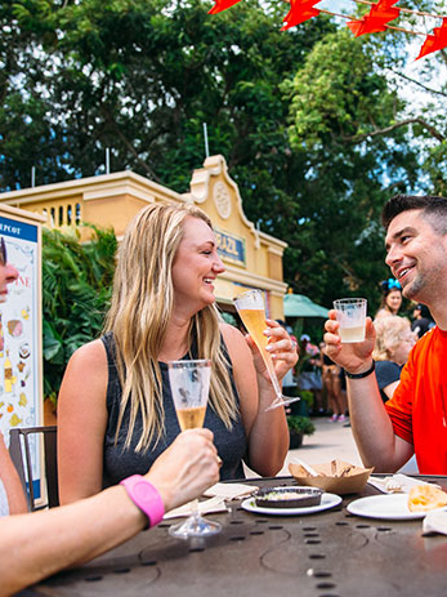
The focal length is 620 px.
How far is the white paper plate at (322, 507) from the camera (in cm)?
172.3
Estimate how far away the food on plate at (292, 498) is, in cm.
173.7
